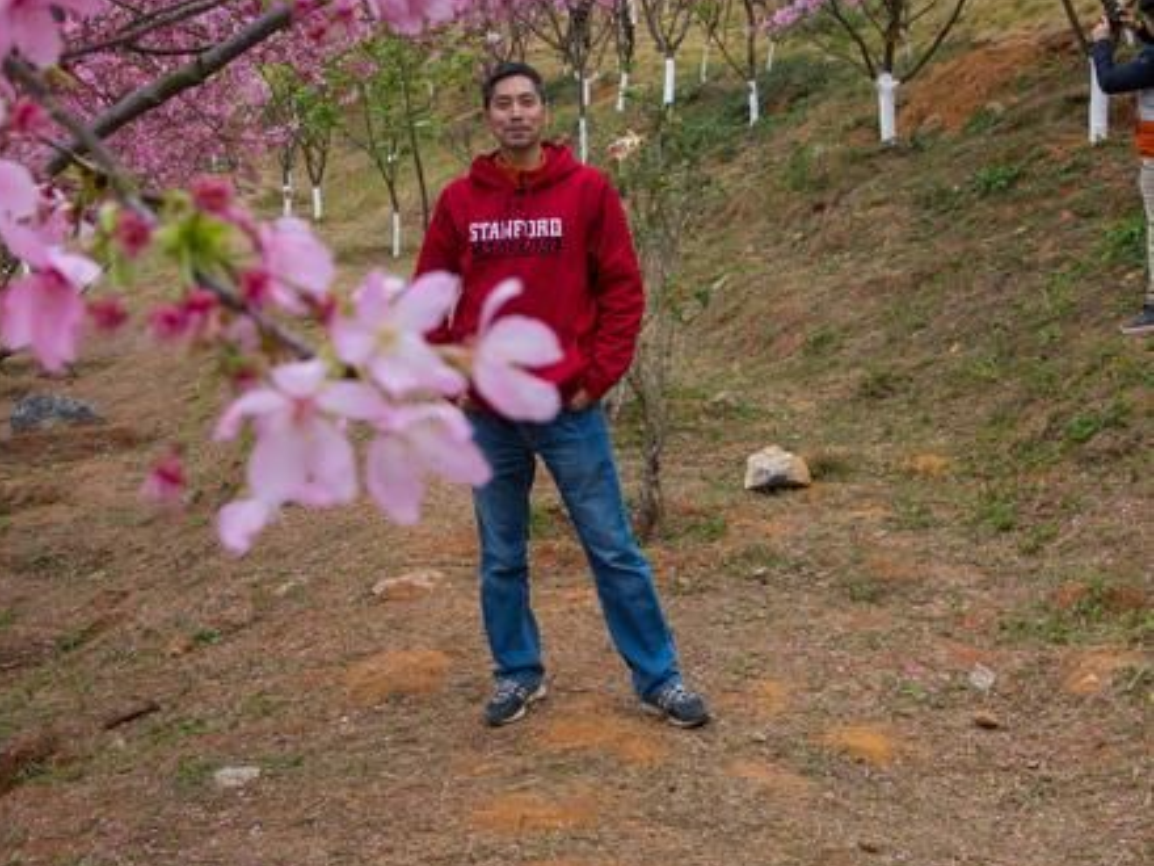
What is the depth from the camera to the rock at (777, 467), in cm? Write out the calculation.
Edge pixels: (743, 474), (811, 474)
Real size parallel to the image plane ~ 36.8 cm
Apparent size = 811 - 743 = 68 px
Focal length ~ 1430 px
Distance = focal length * real size / apparent size = 1430 * 36.8 / 68 = 773.9 cm
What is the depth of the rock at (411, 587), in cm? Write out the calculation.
Edge pixels: (371, 594), (443, 575)
Real size parallel to the image plane ~ 34.1 cm
Apparent size = sqrt((443 - 371)**2 + (594 - 575)**2) = 74 px
Distance = focal length * real size / apparent size = 1430 * 34.1 / 74 = 659.0 cm
